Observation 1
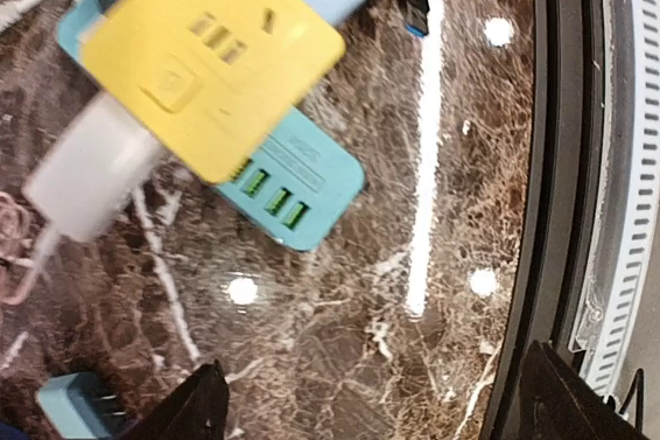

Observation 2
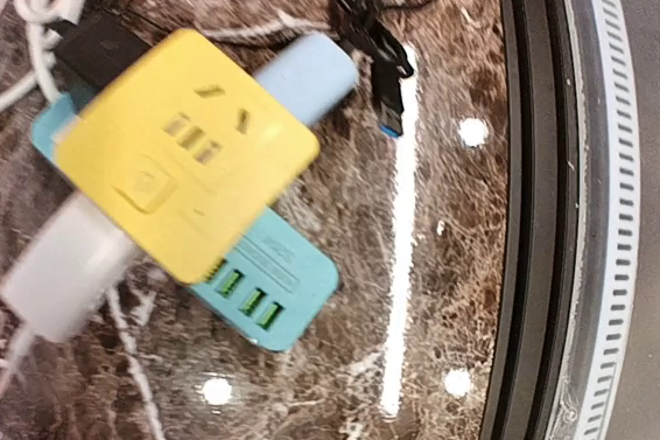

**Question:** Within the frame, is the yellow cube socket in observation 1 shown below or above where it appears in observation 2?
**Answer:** above

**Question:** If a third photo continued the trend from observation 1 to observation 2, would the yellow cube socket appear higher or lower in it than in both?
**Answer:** lower

